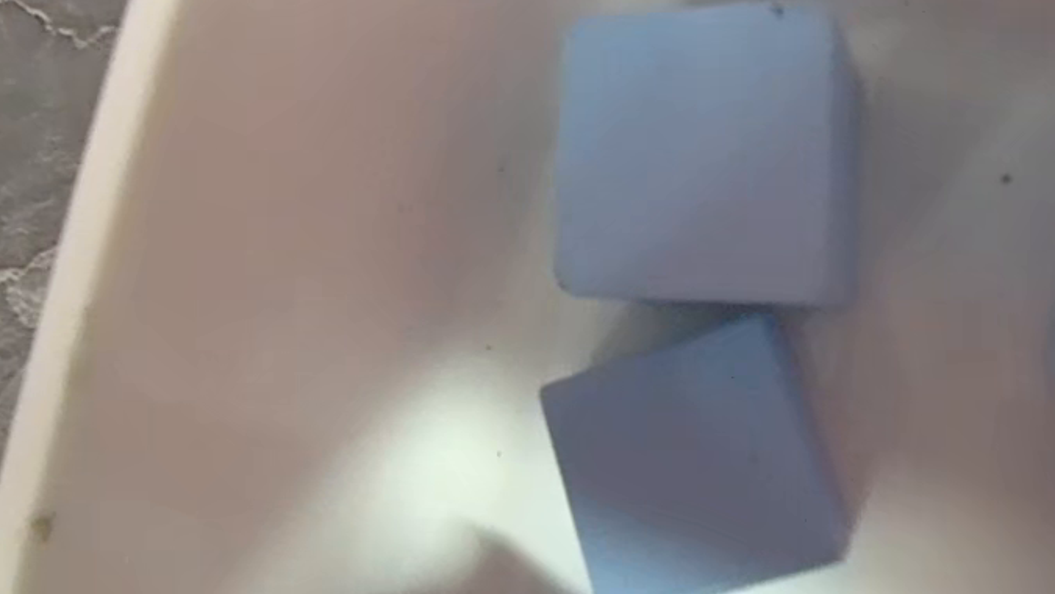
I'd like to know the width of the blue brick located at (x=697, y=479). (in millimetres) Close to 31mm.
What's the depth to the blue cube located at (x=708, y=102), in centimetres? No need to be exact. The blue cube located at (x=708, y=102) sits about 11cm away.
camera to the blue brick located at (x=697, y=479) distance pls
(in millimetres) 126mm.
